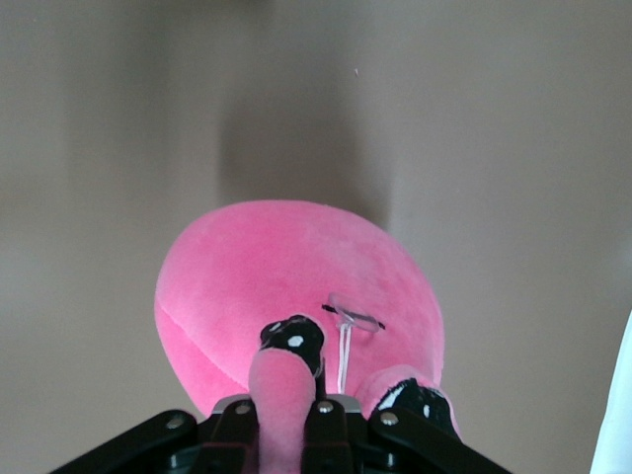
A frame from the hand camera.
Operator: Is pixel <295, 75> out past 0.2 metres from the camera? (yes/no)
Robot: yes
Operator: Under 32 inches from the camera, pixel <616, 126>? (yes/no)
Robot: yes
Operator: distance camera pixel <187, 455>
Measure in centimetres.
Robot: 10.6
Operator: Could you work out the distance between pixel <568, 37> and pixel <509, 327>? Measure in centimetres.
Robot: 33.5
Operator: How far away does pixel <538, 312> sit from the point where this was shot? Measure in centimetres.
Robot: 46.5
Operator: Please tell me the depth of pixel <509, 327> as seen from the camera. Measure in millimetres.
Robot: 470
